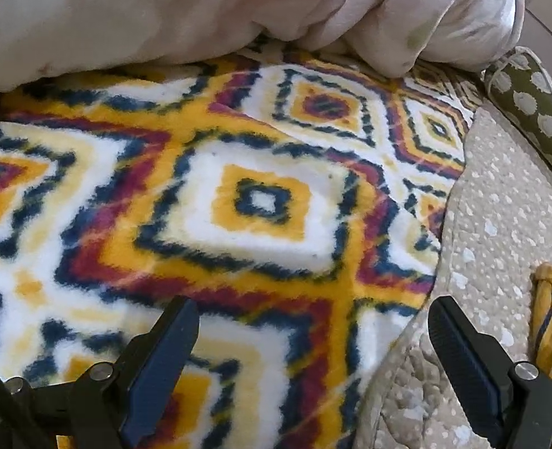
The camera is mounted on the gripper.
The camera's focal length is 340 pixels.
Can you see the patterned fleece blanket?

yes

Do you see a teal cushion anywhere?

no

